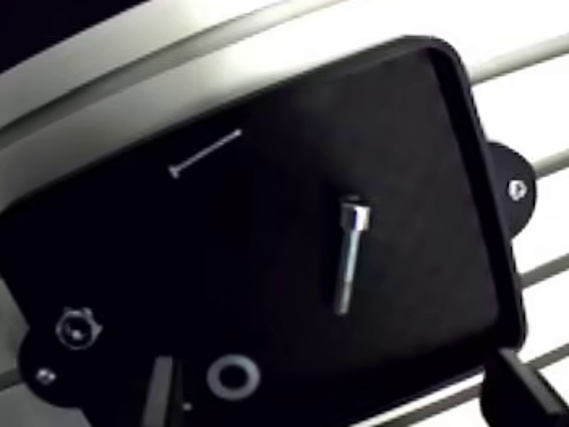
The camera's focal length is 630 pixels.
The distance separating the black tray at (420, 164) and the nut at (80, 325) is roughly 157 millimeters.
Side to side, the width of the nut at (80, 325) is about 19 millimeters.
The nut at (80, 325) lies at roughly 260 millimeters from the camera.
